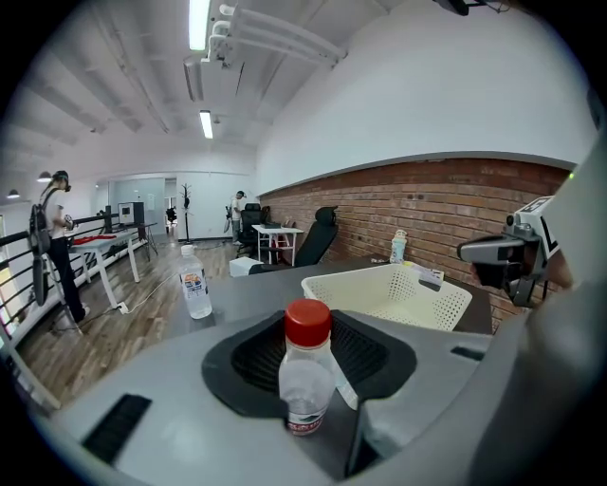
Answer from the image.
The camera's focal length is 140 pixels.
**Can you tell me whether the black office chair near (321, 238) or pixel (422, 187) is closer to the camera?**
Pixel (422, 187).

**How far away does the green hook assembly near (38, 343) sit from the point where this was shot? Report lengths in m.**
Not found.

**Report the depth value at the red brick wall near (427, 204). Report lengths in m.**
Around 0.7 metres.

